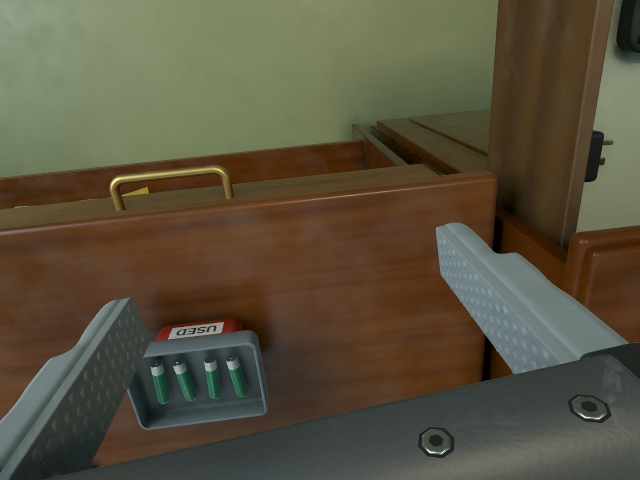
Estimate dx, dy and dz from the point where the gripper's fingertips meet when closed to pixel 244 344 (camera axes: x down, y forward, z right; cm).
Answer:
(7.4, 20.7, -5.4)

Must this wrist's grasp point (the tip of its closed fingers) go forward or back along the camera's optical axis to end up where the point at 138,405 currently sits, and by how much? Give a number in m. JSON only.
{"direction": "forward", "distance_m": 0.229}

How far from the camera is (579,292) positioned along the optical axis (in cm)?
29.6

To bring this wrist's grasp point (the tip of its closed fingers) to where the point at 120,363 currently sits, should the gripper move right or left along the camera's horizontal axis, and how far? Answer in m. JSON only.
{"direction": "left", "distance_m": 0.052}

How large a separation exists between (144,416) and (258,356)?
0.130 m

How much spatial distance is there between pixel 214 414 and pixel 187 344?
82 millimetres

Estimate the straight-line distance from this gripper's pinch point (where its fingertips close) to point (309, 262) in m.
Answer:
0.244

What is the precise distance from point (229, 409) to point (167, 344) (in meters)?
0.091

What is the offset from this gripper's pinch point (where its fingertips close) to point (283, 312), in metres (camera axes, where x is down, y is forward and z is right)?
(0.056, 0.263, -0.025)

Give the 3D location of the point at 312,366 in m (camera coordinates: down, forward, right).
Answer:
(0.136, 0.444, -0.008)

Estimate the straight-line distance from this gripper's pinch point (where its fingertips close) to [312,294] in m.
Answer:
0.260

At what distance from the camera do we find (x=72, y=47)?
923mm

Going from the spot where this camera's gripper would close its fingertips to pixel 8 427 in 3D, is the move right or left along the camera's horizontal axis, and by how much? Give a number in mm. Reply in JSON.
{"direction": "left", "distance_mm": 61}

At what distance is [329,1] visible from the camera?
0.925 m

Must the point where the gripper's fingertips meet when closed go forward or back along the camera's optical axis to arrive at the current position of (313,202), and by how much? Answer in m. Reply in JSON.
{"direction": "forward", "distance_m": 0.221}

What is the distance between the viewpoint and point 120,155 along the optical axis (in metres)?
1.021

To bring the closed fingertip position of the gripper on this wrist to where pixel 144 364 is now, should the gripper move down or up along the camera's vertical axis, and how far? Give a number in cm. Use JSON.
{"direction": "down", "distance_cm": 9.8}

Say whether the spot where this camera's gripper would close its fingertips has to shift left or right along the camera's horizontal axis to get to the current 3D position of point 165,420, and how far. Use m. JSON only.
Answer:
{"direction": "left", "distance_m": 0.136}

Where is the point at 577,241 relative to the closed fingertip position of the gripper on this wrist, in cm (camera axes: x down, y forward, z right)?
(-1.5, 13.5, 19.0)

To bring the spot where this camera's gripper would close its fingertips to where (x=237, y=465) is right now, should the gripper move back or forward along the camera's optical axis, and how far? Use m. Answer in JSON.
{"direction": "back", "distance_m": 0.093}
